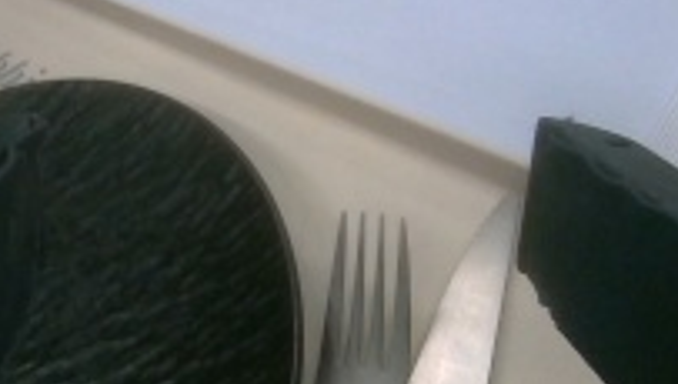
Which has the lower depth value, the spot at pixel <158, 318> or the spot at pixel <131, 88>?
spot at pixel <158, 318>

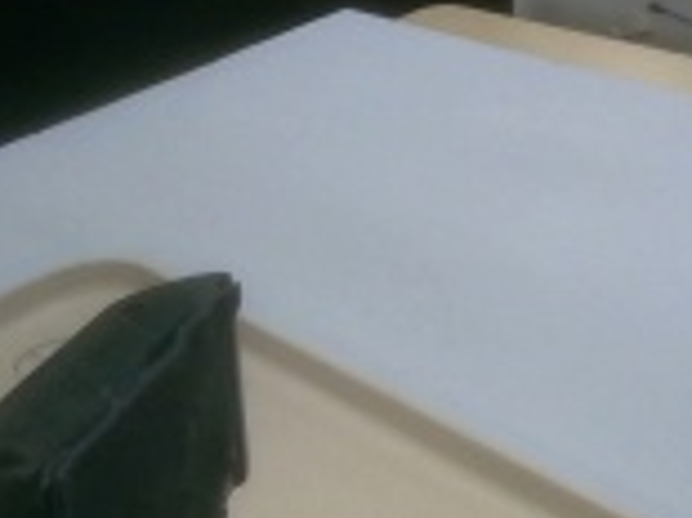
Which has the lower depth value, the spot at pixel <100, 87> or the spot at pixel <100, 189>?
spot at pixel <100, 189>

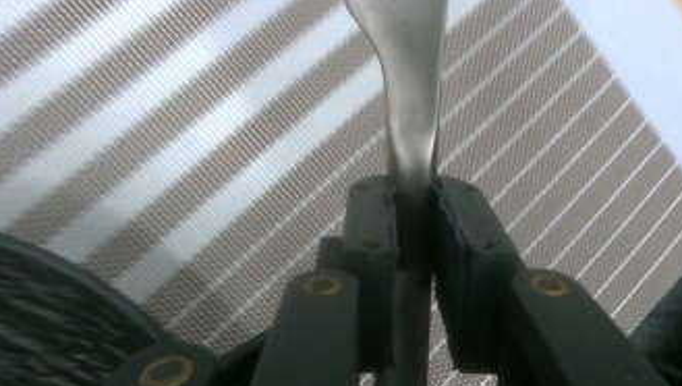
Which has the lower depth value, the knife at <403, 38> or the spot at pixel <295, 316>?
spot at pixel <295, 316>

